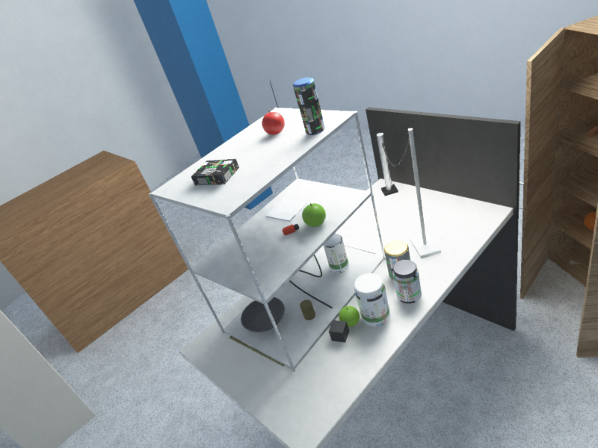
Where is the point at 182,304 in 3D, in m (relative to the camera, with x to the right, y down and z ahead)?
(-0.676, 0.464, 2.573)

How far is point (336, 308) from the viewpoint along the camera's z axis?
1346mm

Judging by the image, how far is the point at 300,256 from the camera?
1174mm

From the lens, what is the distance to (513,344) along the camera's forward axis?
71.62 inches

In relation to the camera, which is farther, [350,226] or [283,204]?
[350,226]

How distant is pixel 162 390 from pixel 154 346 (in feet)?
1.024

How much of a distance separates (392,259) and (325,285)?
9.48 inches

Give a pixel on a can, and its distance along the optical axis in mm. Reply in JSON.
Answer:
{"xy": [309, 106], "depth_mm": 1093}

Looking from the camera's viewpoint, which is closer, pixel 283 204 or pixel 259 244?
pixel 259 244

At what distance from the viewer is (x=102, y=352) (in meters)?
2.416

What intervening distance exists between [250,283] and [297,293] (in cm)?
33.8

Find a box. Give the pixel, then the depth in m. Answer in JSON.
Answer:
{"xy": [215, 172], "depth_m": 1.050}

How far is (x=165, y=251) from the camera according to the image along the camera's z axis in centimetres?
268.2

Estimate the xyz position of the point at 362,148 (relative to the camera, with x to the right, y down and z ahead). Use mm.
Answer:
(179, -211, 1251)

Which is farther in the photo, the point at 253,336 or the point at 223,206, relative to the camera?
the point at 253,336

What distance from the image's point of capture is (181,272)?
9.186ft

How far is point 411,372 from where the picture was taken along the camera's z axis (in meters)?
1.835

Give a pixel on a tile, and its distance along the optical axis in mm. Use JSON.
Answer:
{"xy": [286, 210], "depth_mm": 1368}

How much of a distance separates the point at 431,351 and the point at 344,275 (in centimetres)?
70.9

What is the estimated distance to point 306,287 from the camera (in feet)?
4.776

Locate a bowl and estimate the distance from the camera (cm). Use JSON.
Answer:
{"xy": [259, 316], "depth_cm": 139.7}
